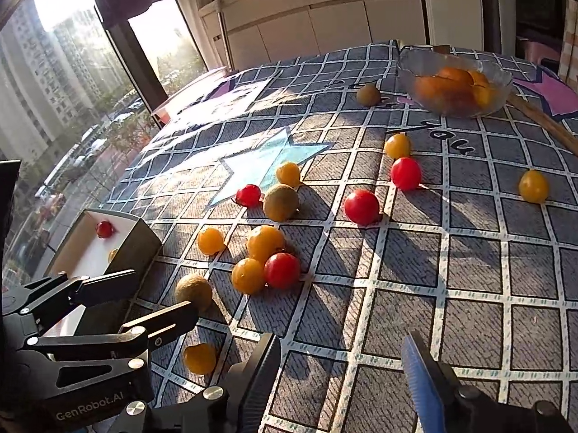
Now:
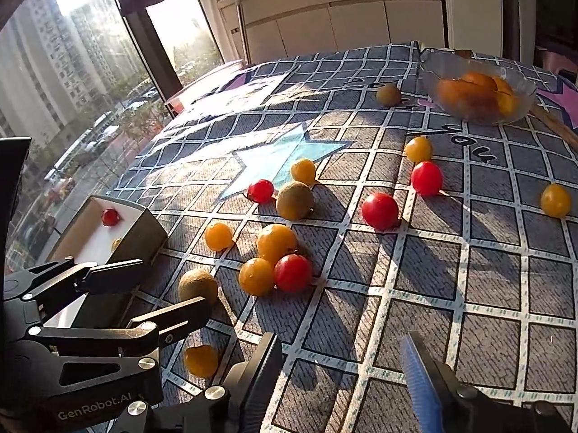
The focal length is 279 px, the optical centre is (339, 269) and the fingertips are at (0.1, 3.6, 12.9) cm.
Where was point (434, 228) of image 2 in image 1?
[414, 220]
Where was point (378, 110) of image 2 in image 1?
[358, 110]
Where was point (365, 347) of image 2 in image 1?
[353, 336]
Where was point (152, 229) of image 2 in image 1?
[146, 238]
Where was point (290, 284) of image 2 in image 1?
[280, 281]
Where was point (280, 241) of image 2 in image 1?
[269, 241]
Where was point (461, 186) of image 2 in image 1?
[440, 178]
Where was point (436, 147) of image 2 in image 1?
[415, 143]
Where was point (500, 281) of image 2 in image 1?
[481, 266]
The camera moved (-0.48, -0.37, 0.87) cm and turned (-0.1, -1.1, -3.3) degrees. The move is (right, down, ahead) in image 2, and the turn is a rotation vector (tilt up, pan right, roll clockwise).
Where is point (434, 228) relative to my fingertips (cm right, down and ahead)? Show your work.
Same point in image 1: (414, 220)
Lens distortion: too large to triangulate
Depth by eye ≈ 16.5 cm
Right of the camera ≈ 5.9 cm
Down from the camera ≈ -2.5 cm
Offset = (right, down, depth) − fingertips = (5.9, -2.5, 16.5) − (0.1, 3.6, 12.9) = (5.8, -6.1, 3.6) cm
Between the fingers? no
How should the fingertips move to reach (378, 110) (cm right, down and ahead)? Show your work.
Same point in image 1: (358, 110)
Lens distortion: too large to triangulate
Depth by eye ≈ 26.6 cm
Right of the camera ≈ 4.2 cm
Down from the camera ≈ -17.3 cm
Offset = (right, down, depth) − fingertips = (4.2, -17.3, 26.6) − (0.1, 3.6, 12.9) = (4.1, -20.9, 13.7) cm
Between the fingers? no
